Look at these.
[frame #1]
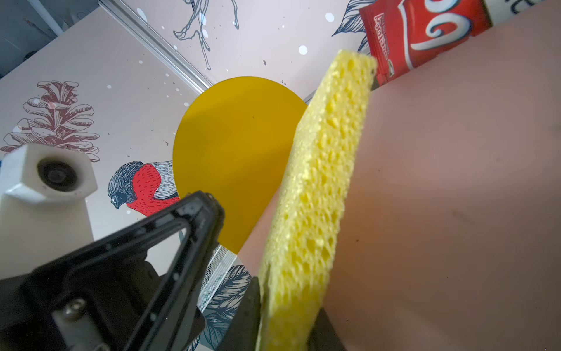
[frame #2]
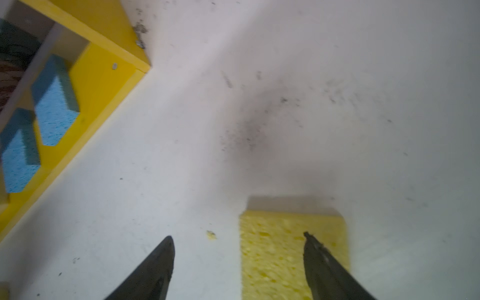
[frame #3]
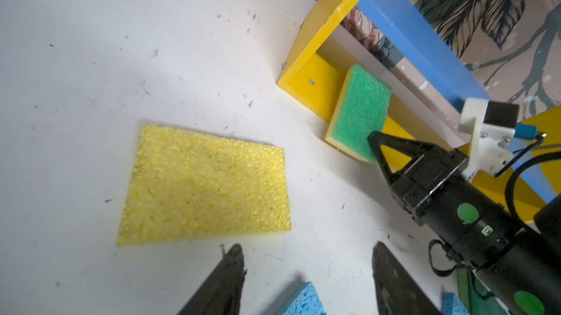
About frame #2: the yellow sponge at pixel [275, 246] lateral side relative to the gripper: Right
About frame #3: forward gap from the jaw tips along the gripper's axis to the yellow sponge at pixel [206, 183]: 2.9 inches
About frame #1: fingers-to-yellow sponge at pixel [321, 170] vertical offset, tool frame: Up by 2.3 inches
